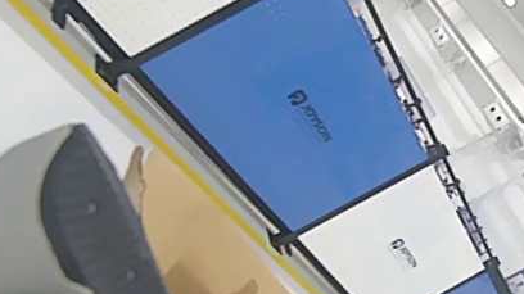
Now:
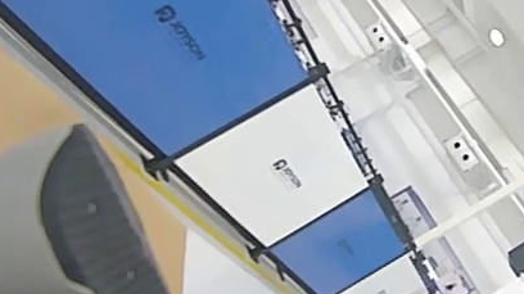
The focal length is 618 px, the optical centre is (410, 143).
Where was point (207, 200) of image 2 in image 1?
[325, 275]
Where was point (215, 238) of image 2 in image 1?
out of view
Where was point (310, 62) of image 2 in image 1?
[428, 140]
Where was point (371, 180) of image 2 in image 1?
[487, 262]
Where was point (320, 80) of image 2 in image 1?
[439, 160]
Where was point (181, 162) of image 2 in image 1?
[304, 238]
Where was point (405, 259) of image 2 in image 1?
out of view
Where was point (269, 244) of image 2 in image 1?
out of view
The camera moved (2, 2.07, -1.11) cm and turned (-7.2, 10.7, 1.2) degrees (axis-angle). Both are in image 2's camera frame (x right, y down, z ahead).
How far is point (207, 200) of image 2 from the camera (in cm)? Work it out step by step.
In image 1: (325, 275)
Lens distortion: small
With the camera's turn undone = (325, 275) rotated by (7.2, -10.7, -1.2) degrees = (208, 202)
Parallax in y = 202 − 200 = 2 px, too small to triangulate
Estimated depth ≈ 394.1 cm
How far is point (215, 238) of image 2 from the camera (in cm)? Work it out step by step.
In image 1: out of view, so can't triangulate
Estimated depth ≈ 402.6 cm
